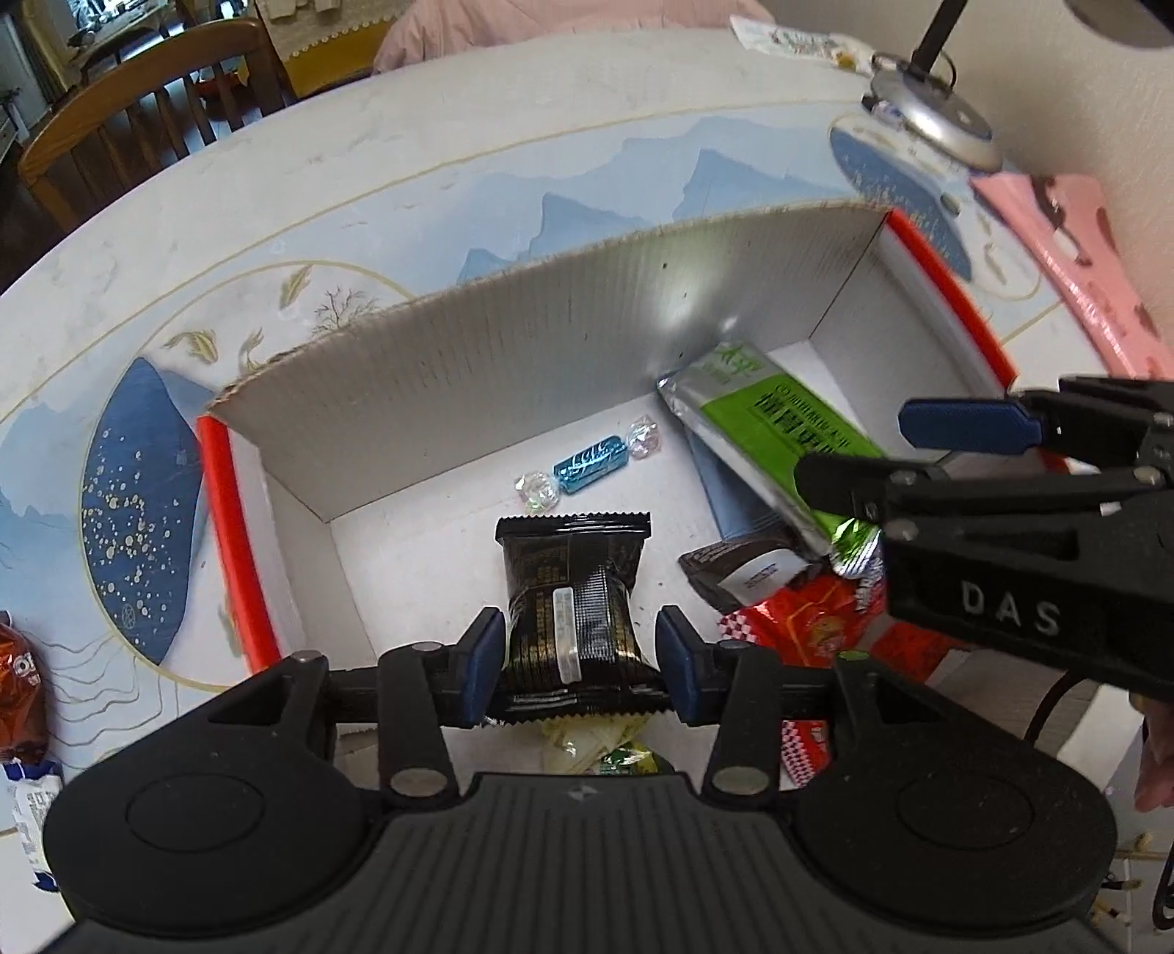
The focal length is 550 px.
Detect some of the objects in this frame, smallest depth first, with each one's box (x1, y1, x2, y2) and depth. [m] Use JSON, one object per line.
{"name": "red snack packet", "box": [719, 564, 962, 787], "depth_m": 0.178}
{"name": "green snack packet", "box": [657, 343, 883, 578], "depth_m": 0.212}
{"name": "white cardboard box", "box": [201, 203, 1014, 667], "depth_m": 0.214}
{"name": "blue wrapped candy", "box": [553, 435, 629, 494], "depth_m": 0.240}
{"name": "silver lamp base", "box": [872, 64, 1003, 172], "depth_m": 0.392}

